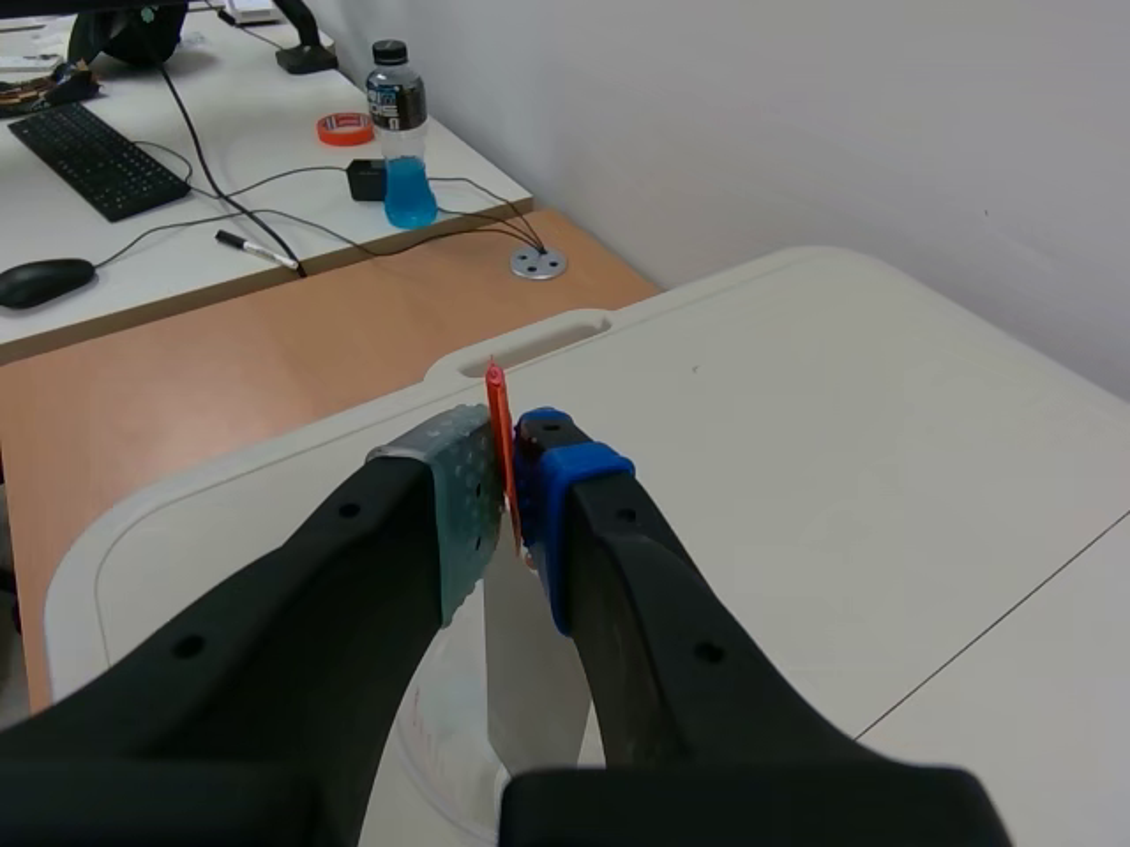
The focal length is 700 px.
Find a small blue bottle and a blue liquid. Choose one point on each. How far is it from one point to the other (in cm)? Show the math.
Small blue bottle: pixel (398, 97), depth ≈ 81.0 cm
Blue liquid: pixel (410, 202), depth ≈ 92.3 cm
Difference across the image ≈ 8.9 cm
Depth difference = 92.3 − 81.0 = 11.3 cm
Distance = √(difference across the image² + depth difference²) = √(8.9² + 11.3²) = 14.4 cm
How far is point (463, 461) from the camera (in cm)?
11.4
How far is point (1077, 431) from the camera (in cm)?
39.3
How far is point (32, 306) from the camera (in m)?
0.777
